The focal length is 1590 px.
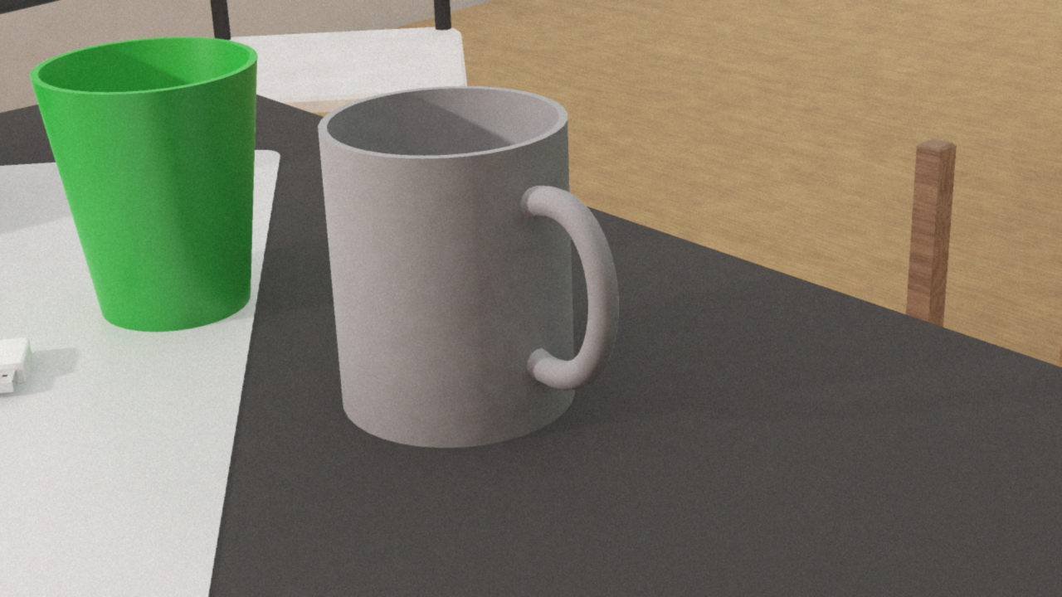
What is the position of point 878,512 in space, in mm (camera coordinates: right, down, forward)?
(109, 67, 497)

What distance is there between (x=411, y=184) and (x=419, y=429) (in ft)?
0.291

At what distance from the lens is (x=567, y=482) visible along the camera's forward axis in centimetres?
52.1

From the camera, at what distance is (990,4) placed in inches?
187.87

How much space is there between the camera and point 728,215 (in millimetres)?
3174

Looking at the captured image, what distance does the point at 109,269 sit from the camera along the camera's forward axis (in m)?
0.635

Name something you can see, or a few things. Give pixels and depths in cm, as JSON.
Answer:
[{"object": "mug", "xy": [460, 264], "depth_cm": 52.0}]

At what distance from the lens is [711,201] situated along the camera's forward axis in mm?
3249

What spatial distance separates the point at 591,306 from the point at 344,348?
98 mm

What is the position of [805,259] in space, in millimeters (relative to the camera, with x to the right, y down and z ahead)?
(507, -71, 2940)

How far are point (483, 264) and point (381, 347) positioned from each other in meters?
0.048

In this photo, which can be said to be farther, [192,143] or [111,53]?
[111,53]

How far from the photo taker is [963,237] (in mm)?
3017

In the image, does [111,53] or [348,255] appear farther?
[111,53]

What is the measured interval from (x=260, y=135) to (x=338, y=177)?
0.382 meters

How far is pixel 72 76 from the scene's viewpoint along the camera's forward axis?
0.653 metres

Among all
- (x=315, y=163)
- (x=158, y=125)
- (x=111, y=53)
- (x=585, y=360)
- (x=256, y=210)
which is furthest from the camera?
(x=315, y=163)

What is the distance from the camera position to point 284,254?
72.2 centimetres
